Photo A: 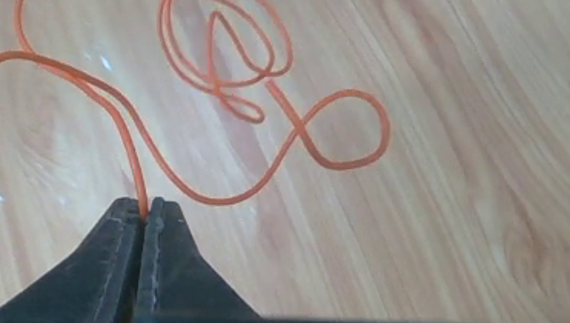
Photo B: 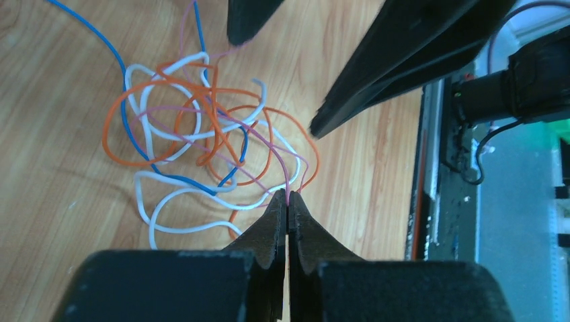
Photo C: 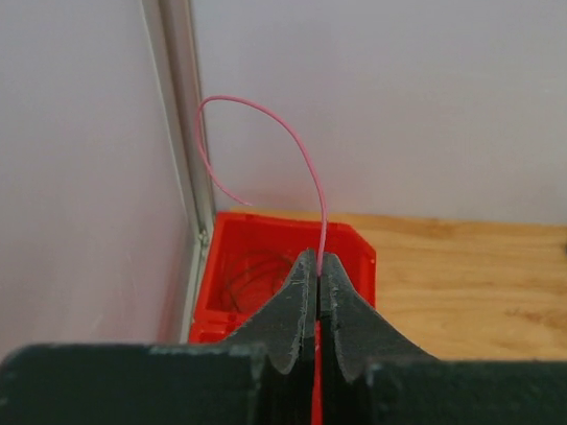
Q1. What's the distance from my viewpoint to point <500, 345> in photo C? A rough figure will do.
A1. Approx. 19 in

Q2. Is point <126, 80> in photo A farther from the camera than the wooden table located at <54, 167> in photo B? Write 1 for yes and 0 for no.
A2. 1

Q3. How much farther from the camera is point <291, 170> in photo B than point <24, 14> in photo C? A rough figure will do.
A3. 2 in

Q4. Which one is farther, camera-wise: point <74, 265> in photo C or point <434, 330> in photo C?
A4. Point <434, 330> in photo C

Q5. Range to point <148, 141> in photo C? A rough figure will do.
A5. Approx. 14 in

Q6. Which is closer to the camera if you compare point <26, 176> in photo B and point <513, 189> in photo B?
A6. Point <26, 176> in photo B

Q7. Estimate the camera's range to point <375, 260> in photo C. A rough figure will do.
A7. Approx. 20 in

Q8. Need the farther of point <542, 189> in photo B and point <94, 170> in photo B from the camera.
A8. Point <542, 189> in photo B

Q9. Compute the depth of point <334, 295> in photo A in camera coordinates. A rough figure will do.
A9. Approx. 12 in

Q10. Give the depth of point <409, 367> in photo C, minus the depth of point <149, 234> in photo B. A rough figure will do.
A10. -5 in

